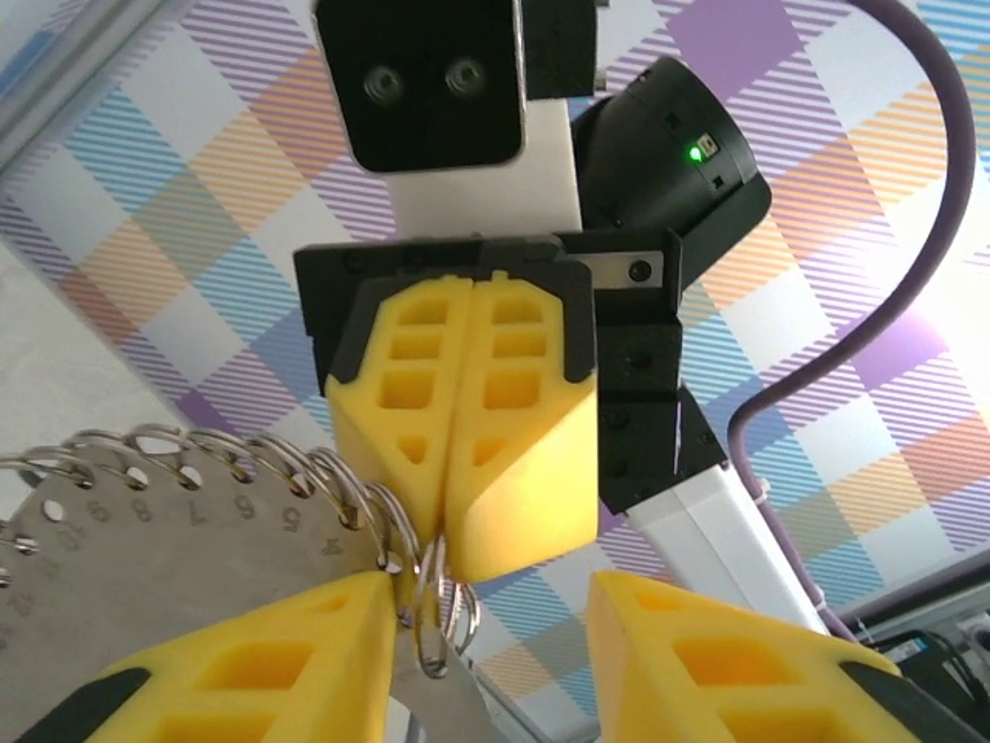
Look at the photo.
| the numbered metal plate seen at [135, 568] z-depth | 108 millimetres |
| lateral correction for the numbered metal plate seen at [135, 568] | Left |
